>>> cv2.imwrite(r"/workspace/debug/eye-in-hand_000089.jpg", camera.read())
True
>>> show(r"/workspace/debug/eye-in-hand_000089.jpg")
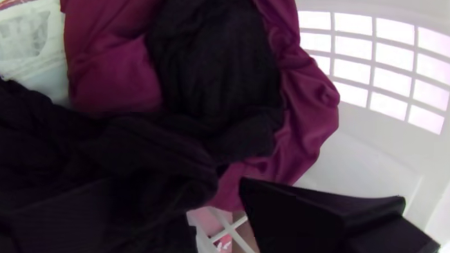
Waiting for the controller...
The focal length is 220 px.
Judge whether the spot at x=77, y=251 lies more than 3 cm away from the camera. Yes
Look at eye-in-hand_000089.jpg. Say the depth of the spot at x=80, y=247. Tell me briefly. The spot at x=80, y=247 sits 6.1 cm from the camera.
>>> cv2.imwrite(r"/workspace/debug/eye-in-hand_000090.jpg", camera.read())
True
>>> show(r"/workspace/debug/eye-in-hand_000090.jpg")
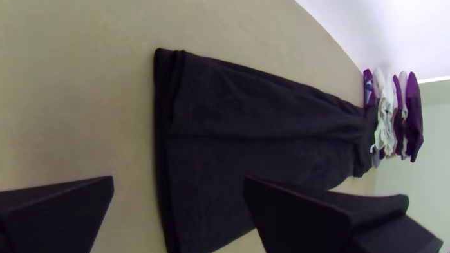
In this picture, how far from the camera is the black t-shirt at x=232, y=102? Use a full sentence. Measured from the camera, the black t-shirt at x=232, y=102 is 21.1 cm away.
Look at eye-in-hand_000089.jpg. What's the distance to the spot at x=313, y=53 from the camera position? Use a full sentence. Measured from the camera, the spot at x=313, y=53 is 19.1 cm away.
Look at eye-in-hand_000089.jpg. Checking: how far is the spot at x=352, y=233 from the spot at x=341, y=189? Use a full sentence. A straight line from the spot at x=352, y=233 to the spot at x=341, y=189 would be 16.4 cm long.
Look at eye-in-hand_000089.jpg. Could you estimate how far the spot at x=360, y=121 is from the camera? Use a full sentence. The range from the camera to the spot at x=360, y=121 is 17.7 cm.
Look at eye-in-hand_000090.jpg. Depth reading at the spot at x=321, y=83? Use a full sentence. Judging by eye, the spot at x=321, y=83 is 37.9 cm from the camera.
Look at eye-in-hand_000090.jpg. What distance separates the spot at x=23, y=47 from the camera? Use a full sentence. The image puts the spot at x=23, y=47 at a depth of 9.7 cm.
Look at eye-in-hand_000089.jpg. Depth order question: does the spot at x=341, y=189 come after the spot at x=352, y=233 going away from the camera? Yes
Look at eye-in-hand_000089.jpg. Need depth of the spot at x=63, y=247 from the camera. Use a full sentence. The distance from the camera to the spot at x=63, y=247 is 5.0 cm.
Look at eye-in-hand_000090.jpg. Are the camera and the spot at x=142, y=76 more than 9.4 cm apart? Yes
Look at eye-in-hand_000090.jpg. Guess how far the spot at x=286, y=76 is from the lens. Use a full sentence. From where the picture was taken, the spot at x=286, y=76 is about 29.4 cm away.
